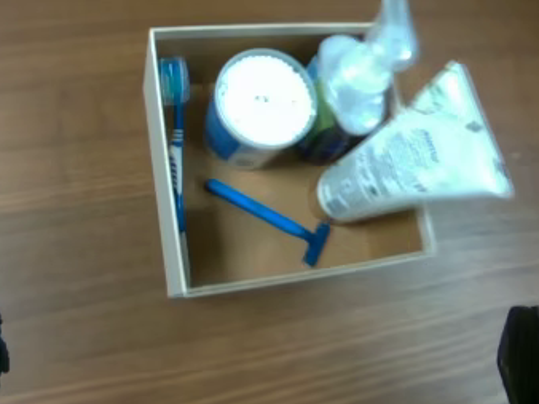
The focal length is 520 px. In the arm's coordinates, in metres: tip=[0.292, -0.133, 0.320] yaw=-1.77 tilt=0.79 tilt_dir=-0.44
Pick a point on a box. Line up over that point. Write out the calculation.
Box: pixel (233, 256)
Where the gripper would land: (155, 314)
Error right in the picture: about 0.062 m
Error up in the picture: about 0.047 m
Picture right, in the arm's axes = (cos(yaw), sin(yaw)) = (cos(-1.77), sin(-1.77)) = (-0.198, -0.980)
Picture up, in the arm's axes = (-sin(yaw), cos(yaw)) = (0.980, -0.198)
Move = error right * picture right + error up * picture up = 0.062 * (-0.198, -0.980) + 0.047 * (0.980, -0.198) = (0.034, -0.070) m
Target = tip + move = (0.292, -0.133) + (0.034, -0.070) = (0.326, -0.203) m
Distance to move = sqrt(0.034^2 + (-0.070)^2) = 0.078 m
Lined up to begin with (within 0.02 m)? 0.078 >= 0.02, so no
